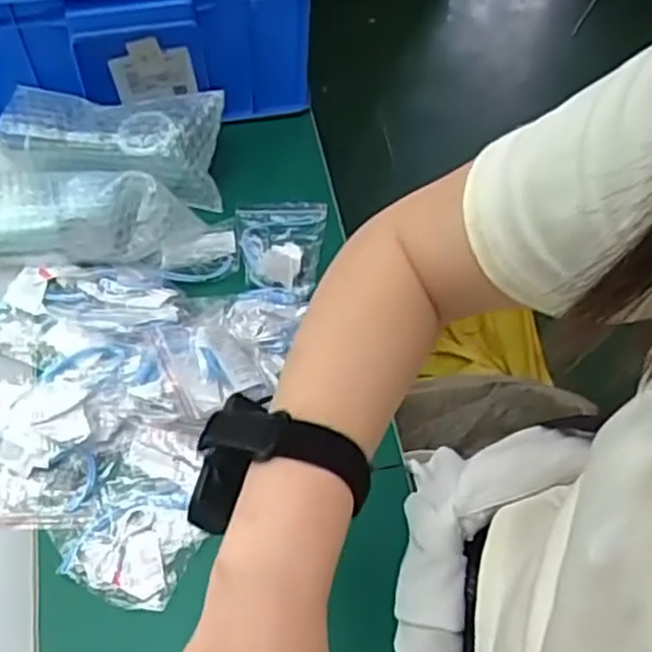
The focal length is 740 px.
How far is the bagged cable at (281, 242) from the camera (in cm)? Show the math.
Opposite edges: (300, 201), (300, 295)
Real span: about 8.8 cm
Apparent span = 295 - 201 = 94 px
Distance = focal length * real span / apparent span = 740 * 8.8 / 94 = 69.3 cm
